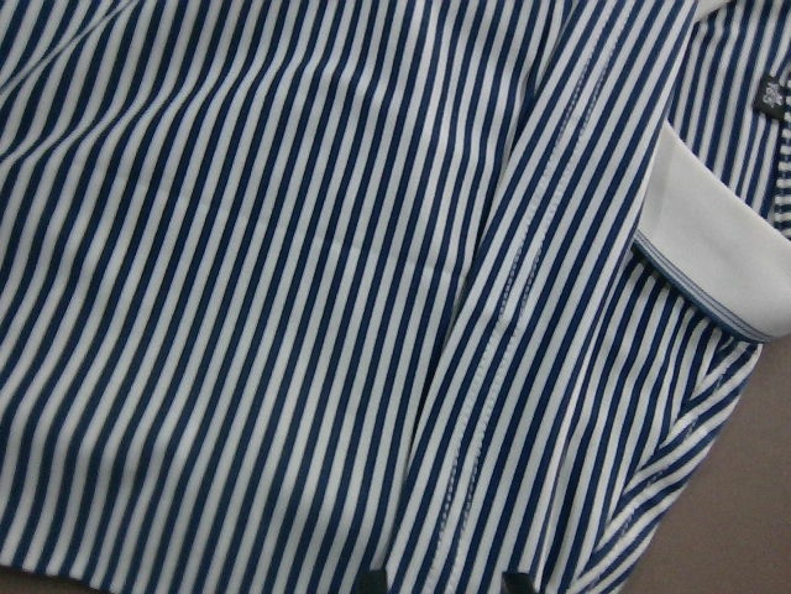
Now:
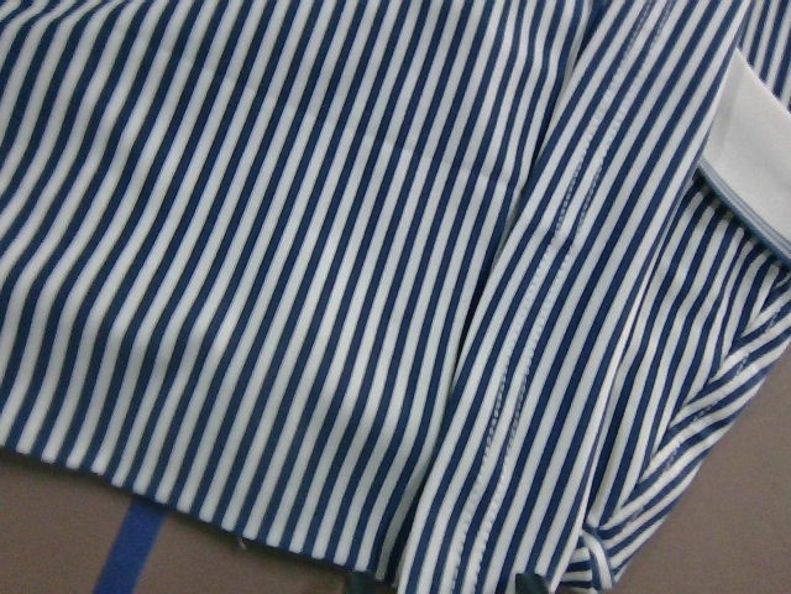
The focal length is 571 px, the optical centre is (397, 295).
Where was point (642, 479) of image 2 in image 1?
[597, 549]
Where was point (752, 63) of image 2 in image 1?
[684, 135]
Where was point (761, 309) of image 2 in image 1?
[707, 372]
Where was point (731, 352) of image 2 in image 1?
[679, 416]
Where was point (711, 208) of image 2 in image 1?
[652, 278]
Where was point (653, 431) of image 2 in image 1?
[606, 500]
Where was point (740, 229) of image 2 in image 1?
[680, 298]
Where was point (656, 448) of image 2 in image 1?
[611, 517]
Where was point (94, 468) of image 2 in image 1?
[72, 574]
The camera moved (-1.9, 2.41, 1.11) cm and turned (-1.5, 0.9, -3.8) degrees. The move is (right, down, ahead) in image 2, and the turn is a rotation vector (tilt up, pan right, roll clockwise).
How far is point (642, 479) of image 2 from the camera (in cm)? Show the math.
Same point in image 1: (597, 549)
Lens distortion: small
With the camera's turn undone = (597, 549) rotated by (1.5, -0.9, 3.8) degrees = (568, 542)
Disparity in x = 568 - 642 = -74 px
Pixels from centre = 568 - 397 = 171 px
Depth = (focal length × move right - pixels from centre × move ahead) / disparity = (571 × (-1.9) - 171 × 1.11) / (-74) = (-1084.9 - 189.81) / (-74) = -1274.71 / (-74) = 17.2 cm
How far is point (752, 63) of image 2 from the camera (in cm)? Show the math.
Same point in image 1: (684, 135)
Lens distortion: small
With the camera's turn undone = (684, 135) rotated by (1.5, -0.9, 3.8) degrees = (685, 139)
Disparity in y = 139 - 63 = 76 px
Pixels from centre = 139 - 295 = -156 px
Depth = (focal length × move down - pixels from centre × move ahead) / disparity = (571 × 2.41 - (-156) × 1.11) / 76 = (1376.11 - (-173.16)) / 76 = 1549.27 / 76 = 20.4 cm
